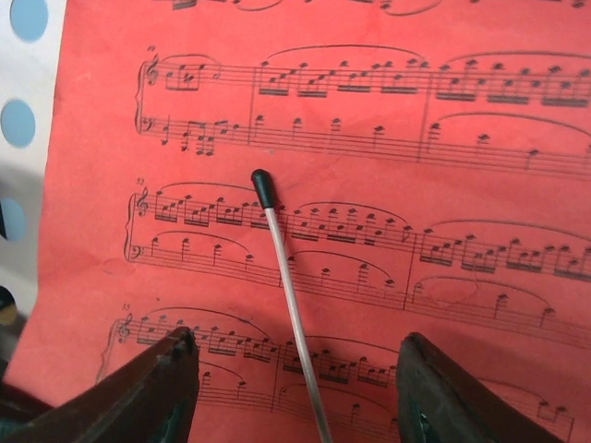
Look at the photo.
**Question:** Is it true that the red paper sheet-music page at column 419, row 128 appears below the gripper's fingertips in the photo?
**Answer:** No.

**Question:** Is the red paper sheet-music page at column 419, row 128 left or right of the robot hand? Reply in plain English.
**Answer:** In this image, the red paper sheet-music page at column 419, row 128 sits on the gripper's right.

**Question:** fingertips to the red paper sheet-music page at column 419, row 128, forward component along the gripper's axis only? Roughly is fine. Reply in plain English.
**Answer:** Looking down the gripper's axis, the fingertips are behind the red paper sheet-music page at column 419, row 128 by 4 centimetres.

